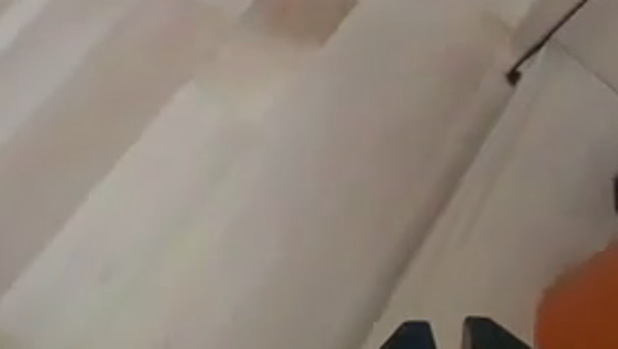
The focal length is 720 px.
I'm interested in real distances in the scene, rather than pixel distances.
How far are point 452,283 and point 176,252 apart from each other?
5.72 inches

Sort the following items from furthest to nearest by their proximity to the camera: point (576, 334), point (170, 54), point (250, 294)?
point (170, 54)
point (250, 294)
point (576, 334)

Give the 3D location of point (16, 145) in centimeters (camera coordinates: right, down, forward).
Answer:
(-14.7, -1.4, 38.2)

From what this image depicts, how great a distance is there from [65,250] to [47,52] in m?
0.109

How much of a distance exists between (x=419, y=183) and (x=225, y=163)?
4.55 inches

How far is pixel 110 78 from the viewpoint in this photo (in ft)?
1.337

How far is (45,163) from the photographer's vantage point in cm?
38.3

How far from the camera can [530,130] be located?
416 mm

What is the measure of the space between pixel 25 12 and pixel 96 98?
0.199 ft

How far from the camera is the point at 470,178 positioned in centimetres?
39.6

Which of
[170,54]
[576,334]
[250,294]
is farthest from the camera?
[170,54]

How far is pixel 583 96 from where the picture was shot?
0.432 metres

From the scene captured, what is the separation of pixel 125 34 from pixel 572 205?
271mm

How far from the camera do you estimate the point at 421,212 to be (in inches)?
16.78

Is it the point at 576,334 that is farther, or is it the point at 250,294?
the point at 250,294

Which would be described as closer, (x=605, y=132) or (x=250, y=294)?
(x=250, y=294)

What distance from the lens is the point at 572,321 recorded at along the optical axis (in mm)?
332

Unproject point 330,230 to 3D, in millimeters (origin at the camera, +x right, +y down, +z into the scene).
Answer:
(13, 32, 408)

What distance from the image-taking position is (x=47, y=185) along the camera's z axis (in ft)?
1.244

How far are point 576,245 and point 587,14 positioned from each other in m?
0.203

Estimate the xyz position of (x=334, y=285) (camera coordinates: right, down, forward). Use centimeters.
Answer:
(1.5, 6.2, 39.6)

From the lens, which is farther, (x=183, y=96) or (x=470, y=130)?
(x=470, y=130)

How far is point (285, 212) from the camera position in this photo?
1.329 ft
